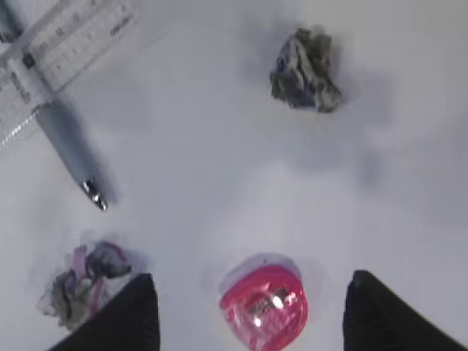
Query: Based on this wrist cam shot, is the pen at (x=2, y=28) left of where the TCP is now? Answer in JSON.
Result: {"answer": true}
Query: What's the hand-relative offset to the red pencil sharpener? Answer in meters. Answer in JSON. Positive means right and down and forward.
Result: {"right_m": 0.01, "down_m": 0.06, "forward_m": 0.07}
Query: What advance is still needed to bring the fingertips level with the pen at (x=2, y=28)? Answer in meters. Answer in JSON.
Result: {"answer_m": 0.12}
